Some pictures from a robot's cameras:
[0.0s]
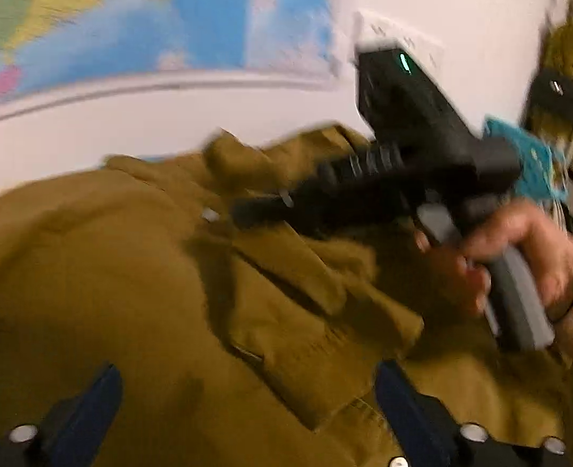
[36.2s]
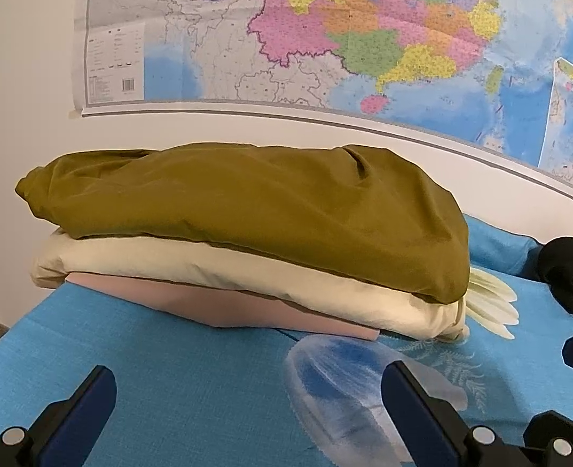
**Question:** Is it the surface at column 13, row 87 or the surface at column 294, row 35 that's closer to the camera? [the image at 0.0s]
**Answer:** surface at column 13, row 87

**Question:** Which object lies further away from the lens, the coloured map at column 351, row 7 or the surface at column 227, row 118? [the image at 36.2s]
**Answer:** surface at column 227, row 118

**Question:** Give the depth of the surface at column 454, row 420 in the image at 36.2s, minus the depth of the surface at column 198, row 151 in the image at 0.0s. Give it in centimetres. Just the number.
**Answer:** -32.2

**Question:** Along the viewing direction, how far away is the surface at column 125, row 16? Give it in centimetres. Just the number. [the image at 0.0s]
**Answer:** 25.7

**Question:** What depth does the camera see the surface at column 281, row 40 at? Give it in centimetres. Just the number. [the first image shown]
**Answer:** 37.1

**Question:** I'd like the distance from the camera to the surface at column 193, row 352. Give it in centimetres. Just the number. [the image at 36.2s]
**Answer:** 22.3

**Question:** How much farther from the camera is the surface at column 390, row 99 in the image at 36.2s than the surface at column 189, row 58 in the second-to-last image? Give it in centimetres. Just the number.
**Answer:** 8.4

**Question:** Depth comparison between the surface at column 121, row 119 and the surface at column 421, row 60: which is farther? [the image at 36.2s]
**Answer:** surface at column 121, row 119

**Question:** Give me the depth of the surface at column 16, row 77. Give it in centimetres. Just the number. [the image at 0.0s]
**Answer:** 22.0

